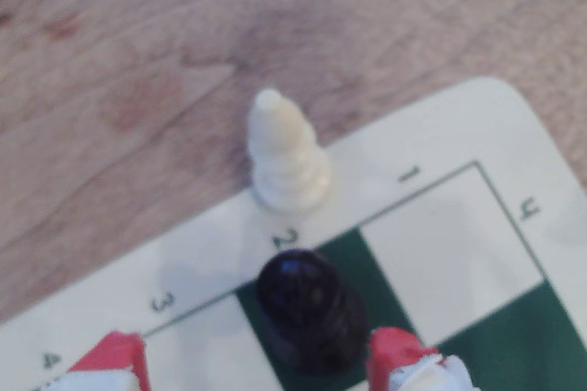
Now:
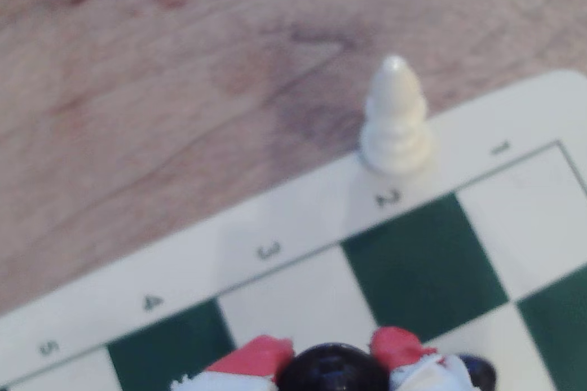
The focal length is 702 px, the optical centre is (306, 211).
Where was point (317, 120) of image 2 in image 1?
[208, 154]
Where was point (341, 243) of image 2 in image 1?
[237, 291]
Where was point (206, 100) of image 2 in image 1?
[95, 139]
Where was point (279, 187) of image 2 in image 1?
[170, 232]
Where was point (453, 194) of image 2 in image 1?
[357, 230]
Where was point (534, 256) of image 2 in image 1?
[450, 296]
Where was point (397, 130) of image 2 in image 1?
[285, 168]
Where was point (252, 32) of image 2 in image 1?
[141, 60]
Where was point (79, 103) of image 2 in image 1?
out of view
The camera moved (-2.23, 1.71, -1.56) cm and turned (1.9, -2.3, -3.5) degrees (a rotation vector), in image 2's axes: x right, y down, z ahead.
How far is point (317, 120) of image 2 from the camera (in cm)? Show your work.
Same point in image 1: (208, 154)
Lens distortion: small
With the camera's turn undone = (208, 154) rotated by (-1.9, 2.3, 3.5) degrees = (240, 173)
Parallax in x = 240 - 317 = -77 px
Pixels from centre = 240 - 306 = -66 px
Depth = (focal length * move right - pixels from centre * move ahead) / parallax = (702 * (-2.23) - (-66) * (-1.56)) / (-77) = (-1565.46 - 102.96) / (-77) = -1668.42 / (-77) = 21.7 cm
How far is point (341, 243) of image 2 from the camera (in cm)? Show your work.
Same point in image 1: (237, 291)
Lens distortion: small
With the camera's turn undone = (237, 291) rotated by (-1.9, 2.3, 3.5) degrees = (260, 311)
Parallax in x = 260 - 341 = -81 px
Pixels from centre = 260 - 306 = -46 px
Depth = (focal length * move right - pixels from centre * move ahead) / parallax = (702 * (-2.23) - (-46) * (-1.56)) / (-81) = (-1565.46 - 71.76) / (-81) = -1637.22 / (-81) = 20.2 cm
